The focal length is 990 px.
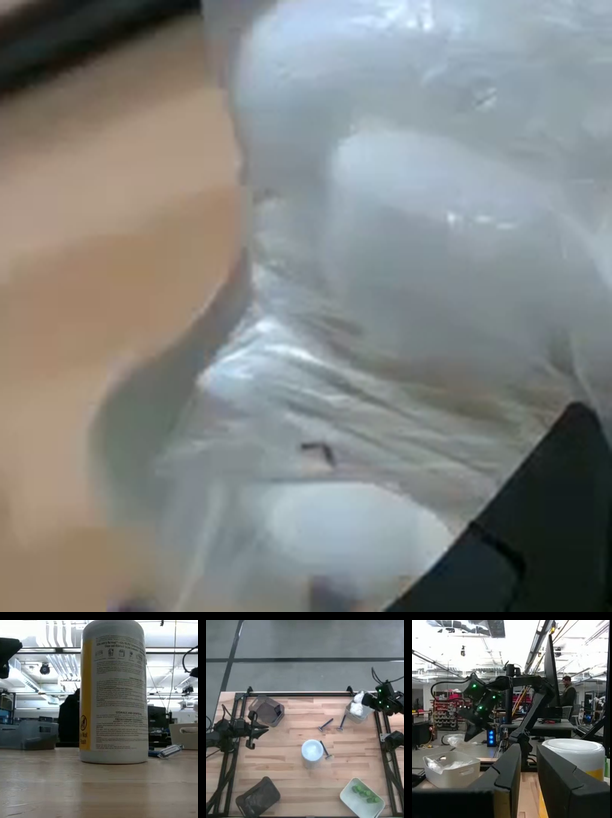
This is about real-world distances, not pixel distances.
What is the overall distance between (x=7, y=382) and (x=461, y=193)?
24.3 cm

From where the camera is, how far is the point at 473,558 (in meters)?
0.07

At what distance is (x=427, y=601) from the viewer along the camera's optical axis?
65mm

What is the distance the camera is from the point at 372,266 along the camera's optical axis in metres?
0.15

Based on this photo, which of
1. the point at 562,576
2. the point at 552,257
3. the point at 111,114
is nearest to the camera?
the point at 562,576

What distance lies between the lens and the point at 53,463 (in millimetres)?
346

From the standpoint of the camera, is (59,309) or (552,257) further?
(59,309)

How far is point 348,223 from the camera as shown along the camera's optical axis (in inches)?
6.21

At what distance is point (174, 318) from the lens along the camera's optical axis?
0.32 metres

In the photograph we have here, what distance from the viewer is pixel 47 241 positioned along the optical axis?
0.35m

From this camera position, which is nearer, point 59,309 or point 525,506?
point 525,506

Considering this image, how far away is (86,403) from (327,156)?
0.20 metres

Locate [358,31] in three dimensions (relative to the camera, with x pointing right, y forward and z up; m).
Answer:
(0.009, 0.162, 0.044)

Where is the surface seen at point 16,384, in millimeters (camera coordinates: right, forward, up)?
(-91, 355, -26)

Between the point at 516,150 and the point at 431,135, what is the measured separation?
1.4 cm

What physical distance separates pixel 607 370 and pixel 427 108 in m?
0.05

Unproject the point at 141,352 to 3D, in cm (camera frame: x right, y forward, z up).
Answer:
(-4.8, 32.7, -1.4)

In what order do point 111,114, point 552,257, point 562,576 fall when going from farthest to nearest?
point 111,114, point 552,257, point 562,576

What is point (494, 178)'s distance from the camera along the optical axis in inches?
5.91

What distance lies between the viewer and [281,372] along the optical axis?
16.5cm

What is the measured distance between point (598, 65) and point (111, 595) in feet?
0.80

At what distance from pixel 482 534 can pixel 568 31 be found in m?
0.11

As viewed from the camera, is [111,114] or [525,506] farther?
[111,114]
